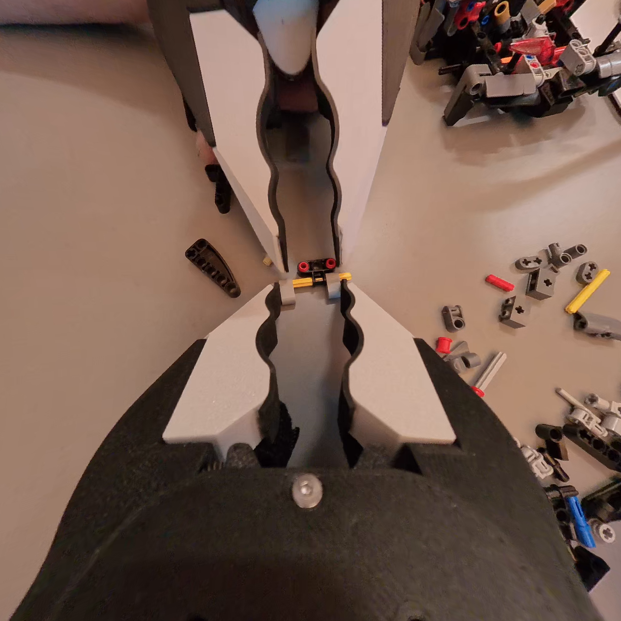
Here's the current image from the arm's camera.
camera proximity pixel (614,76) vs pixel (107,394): pixel (107,394)
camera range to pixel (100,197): 6.6 in
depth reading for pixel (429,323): 6.0 in
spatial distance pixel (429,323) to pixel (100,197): 8.7 in
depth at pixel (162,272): 6.2 in
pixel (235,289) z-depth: 6.0 in
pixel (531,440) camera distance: 5.5 in
